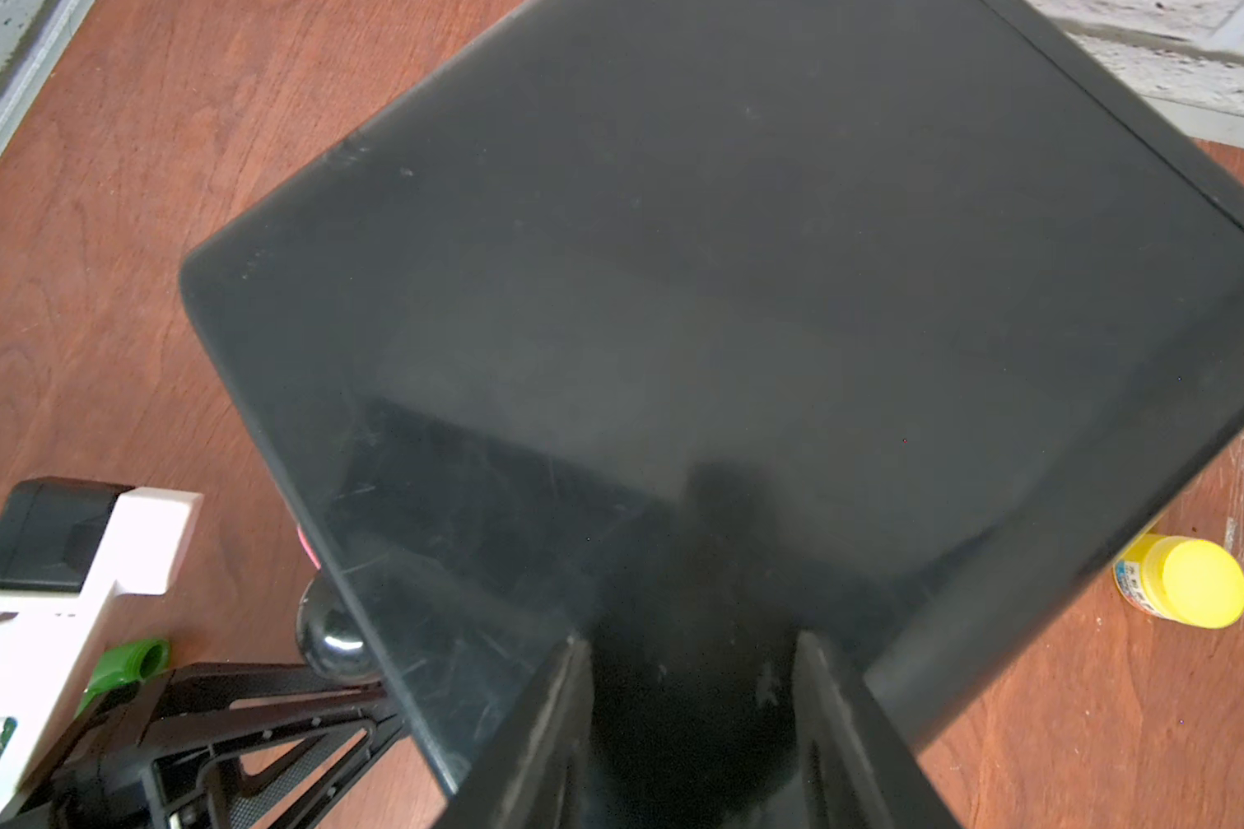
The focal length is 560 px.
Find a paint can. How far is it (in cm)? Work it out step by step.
Location: (1181, 581)
Endpoints: (1172, 620), (1189, 537)
Size in the image = sqrt((1189 - 1172)^2 + (620 - 537)^2) = 85 px
Real size ≈ 3.4 cm
Distance from the camera = focal length * real size / size in the image = 560 * 3.4 / 85 = 22.4 cm
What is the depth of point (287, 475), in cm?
11.6
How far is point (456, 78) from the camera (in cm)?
14.8
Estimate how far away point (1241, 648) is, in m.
0.256
